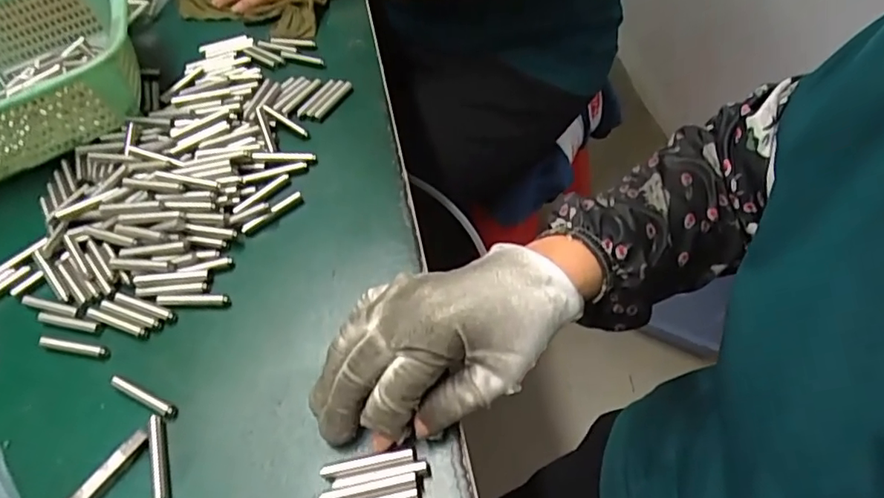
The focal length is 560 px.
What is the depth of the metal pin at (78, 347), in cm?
35.3
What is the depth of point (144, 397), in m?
0.33
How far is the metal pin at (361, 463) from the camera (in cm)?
28.5
